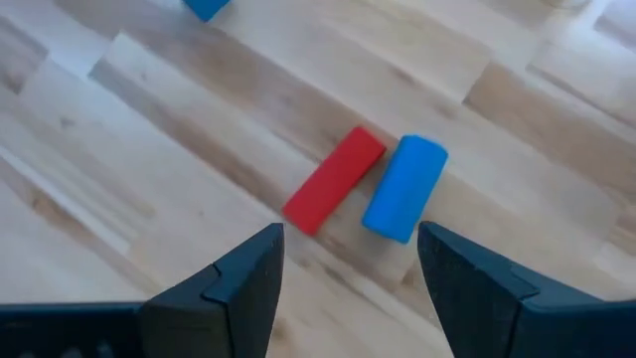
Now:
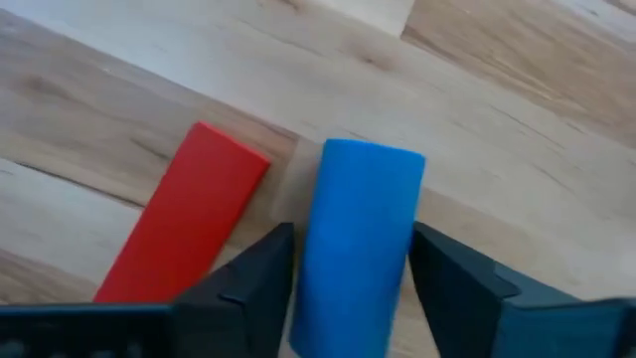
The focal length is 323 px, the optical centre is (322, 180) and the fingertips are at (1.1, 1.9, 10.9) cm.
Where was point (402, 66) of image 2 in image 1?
[460, 117]
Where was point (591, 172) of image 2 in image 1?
[564, 192]
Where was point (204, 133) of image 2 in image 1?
[362, 130]
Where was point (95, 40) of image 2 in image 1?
[318, 84]
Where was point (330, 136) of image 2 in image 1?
[407, 134]
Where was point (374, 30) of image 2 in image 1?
[448, 97]
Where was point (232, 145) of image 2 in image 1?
[372, 137]
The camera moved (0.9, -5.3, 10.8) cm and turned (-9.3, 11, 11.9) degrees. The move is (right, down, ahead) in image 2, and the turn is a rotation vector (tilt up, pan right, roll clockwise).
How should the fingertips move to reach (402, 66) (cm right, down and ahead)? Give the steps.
Same point in image 1: (460, 117)
Lens distortion: small
Without the rotation = (460, 117) rotated by (9.3, -11, -11.9) degrees = (376, 45)
Parallax in x = 376 - 402 = -26 px
Pixels from centre = 376 - 322 = 54 px
Depth = (focal length · move right - pixels from centre · move ahead) / parallax = (323 · 0.9 - 54 · 10.8) / (-26) = (290.7 - 583.2) / (-26) = -292.5 / (-26) = 11.2 cm
Right of the camera = (x - centre x) · depth / focal length = (402 - 322) · 11.2 / 323 = 2.8 cm
Down from the camera = (y - centre y) · depth / focal length = (66 - 180) · 11.2 / 323 = -4.0 cm
From the fingertips = (right, down, depth) - fingertips = (2.8, -4.0, 11.2) - (1.1, 1.9, 10.9) = (1.7, -5.9, 0.3) cm
If I closed now, would that point be between the fingertips? no
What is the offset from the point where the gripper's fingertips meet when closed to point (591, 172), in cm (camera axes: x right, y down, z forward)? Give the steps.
Same point in image 1: (564, 192)
Lens distortion: small
Without the rotation = (564, 192) rotated by (9.3, -11, -11.9) degrees = (474, 102)
Parallax in x = 474 - 591 = -117 px
Pixels from centre = 474 - 322 = 152 px
Depth = (focal length · move right - pixels from centre · move ahead) / parallax = (323 · 0.9 - 152 · 10.8) / (-117) = (290.7 - 1641.6) / (-117) = -1350.9 / (-117) = 11.5 cm
Right of the camera = (x - centre x) · depth / focal length = (591 - 322) · 11.5 / 323 = 9.6 cm
Down from the camera = (y - centre y) · depth / focal length = (172 - 180) · 11.5 / 323 = -0.3 cm
From the fingertips = (right, down, depth) - fingertips = (9.6, -0.3, 11.5) - (1.1, 1.9, 10.9) = (8.5, -2.2, 0.6) cm
If I closed now, would that point be between the fingertips? no
